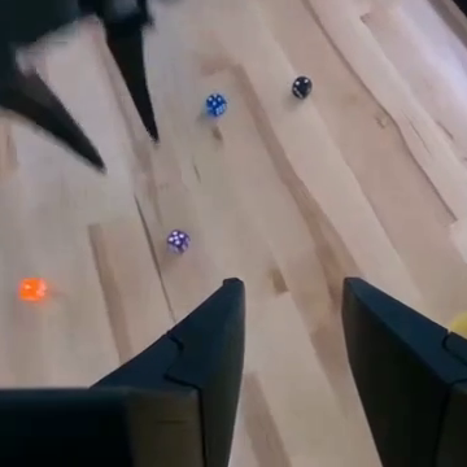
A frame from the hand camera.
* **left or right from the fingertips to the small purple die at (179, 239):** Left
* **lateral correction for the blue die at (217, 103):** Left
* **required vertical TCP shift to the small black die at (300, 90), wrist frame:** Up: 1.6 inches
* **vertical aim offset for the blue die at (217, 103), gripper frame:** Up: 1.2 inches
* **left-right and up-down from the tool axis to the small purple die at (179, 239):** Left: 3.0 inches, down: 2.6 inches
